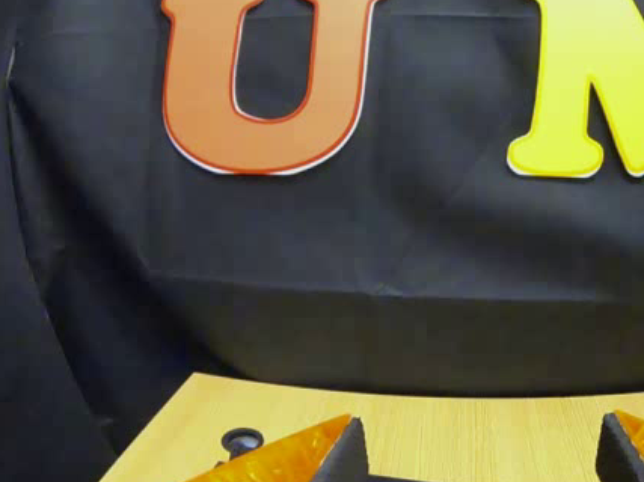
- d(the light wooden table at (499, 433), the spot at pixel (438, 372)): 12.9 cm.
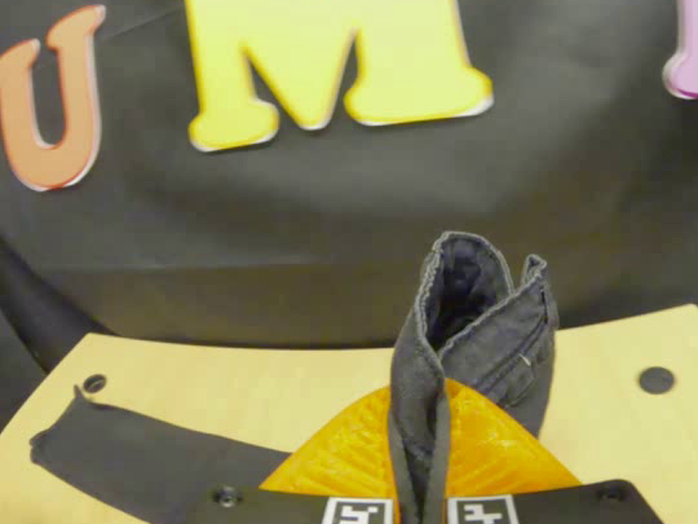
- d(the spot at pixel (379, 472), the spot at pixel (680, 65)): 53.1 cm.
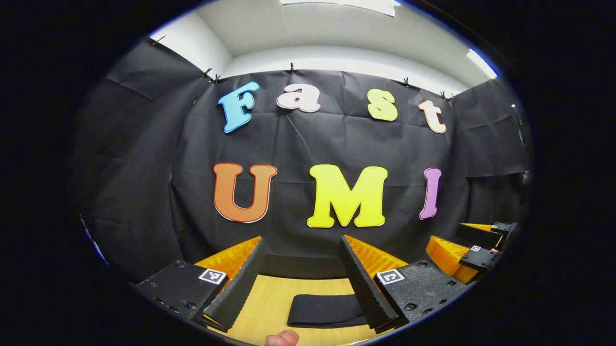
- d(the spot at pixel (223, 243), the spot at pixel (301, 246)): 38.8 cm.
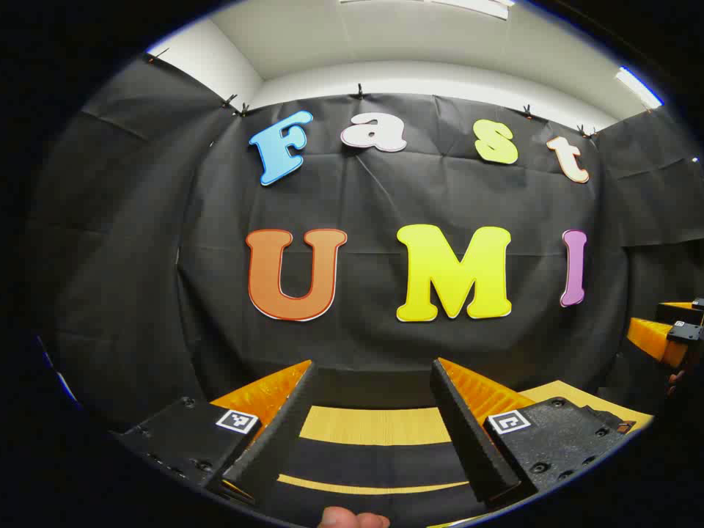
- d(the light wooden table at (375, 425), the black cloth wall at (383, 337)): 30.1 cm.
